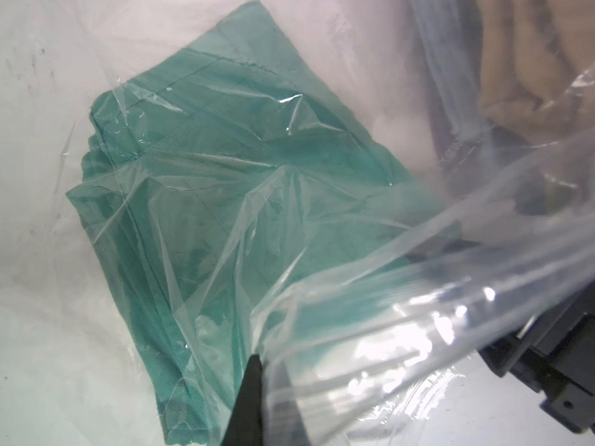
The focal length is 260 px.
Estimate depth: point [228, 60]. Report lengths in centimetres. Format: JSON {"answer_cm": 25.7}
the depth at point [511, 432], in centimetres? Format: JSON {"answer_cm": 26.2}
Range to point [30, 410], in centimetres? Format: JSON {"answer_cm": 20.2}
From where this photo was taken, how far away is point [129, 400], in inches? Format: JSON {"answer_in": 8.4}
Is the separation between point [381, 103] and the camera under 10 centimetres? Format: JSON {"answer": false}
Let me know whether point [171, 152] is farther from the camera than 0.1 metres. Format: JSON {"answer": true}
